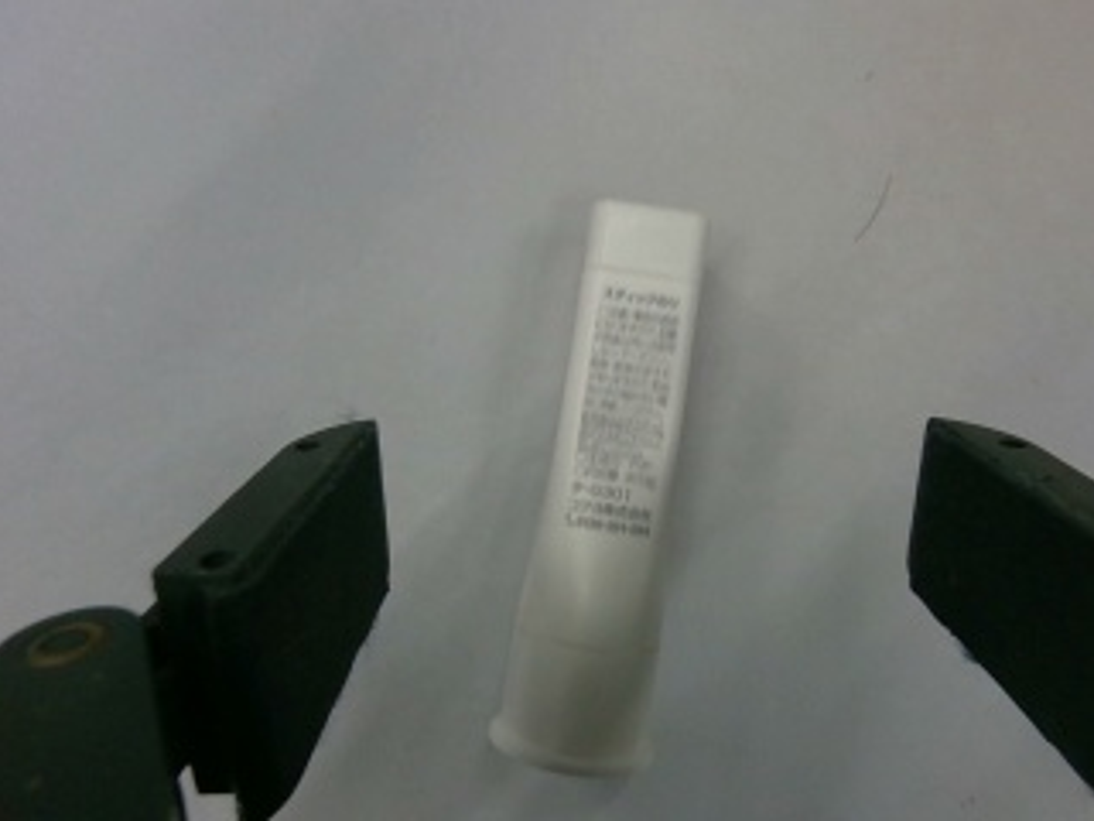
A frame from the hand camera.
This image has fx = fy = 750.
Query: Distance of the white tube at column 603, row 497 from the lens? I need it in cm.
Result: 11.5
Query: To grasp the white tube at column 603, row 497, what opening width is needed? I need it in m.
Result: 0.019
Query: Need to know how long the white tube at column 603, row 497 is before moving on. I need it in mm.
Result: 87
